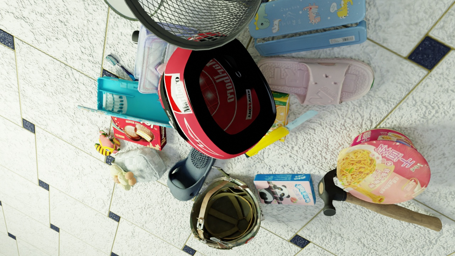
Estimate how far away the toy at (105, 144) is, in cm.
102.2
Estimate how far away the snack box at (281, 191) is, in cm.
88.7
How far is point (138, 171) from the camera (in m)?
0.925
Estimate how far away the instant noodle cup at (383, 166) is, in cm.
71.3
